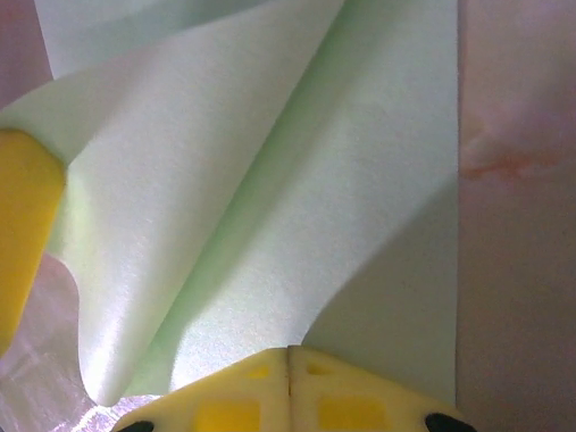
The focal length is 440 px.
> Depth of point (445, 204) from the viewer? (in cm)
It's roughly 6.4 centimeters from the lens.
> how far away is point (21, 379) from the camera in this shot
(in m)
About 0.234 meters.
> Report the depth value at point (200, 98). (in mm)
Roughly 78 millimeters from the viewpoint.
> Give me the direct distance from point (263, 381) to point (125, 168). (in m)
It's about 0.050 meters.
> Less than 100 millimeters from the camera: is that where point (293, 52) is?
Yep.
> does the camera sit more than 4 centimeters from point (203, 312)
Yep.
